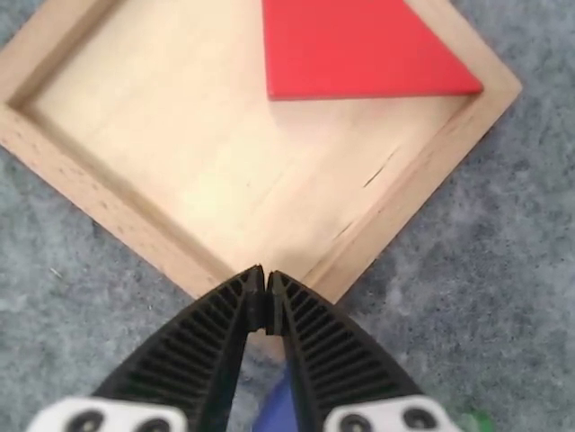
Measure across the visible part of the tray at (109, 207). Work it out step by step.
Actual size ~ 14.0 cm
Opposite edges: (9, 151), (468, 151)
Size in the image = 468 - 9 = 459 px
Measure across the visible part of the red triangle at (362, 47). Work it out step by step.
Actual size ~ 5.6 cm
Opposite edges: (265, 50), (445, 45)
Size in the image = sqrt((445 - 265)**2 + (50 - 45)**2) = 180 px
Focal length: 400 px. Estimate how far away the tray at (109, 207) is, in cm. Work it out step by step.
Depth = focal length * actual size / size in the image = 400 * 14.0 / 459 = 12.2 cm
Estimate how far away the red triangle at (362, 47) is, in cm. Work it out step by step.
Depth = focal length * actual size / size in the image = 400 * 5.6 / 180 = 12.4 cm
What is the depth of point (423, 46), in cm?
12.7
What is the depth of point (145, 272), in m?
0.133
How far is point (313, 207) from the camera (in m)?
0.137
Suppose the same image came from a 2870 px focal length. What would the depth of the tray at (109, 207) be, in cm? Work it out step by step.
Depth = focal length * actual size / size in the image = 2870 * 14.0 / 459 = 87.5 cm
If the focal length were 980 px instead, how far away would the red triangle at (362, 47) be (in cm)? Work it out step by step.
Depth = focal length * actual size / size in the image = 980 * 5.6 / 180 = 30.5 cm
